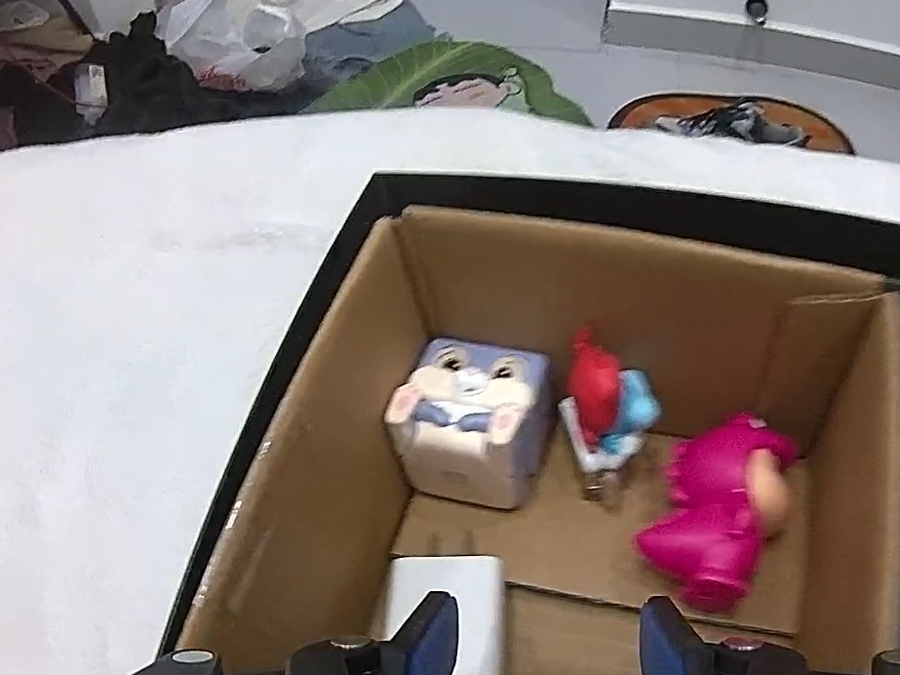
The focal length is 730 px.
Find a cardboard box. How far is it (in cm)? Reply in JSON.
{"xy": [800, 344], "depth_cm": 21.3}
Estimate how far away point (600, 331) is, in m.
0.23
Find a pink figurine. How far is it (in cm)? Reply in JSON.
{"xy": [723, 476], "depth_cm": 22.6}
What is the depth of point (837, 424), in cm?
22.1
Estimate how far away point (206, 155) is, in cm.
38.4
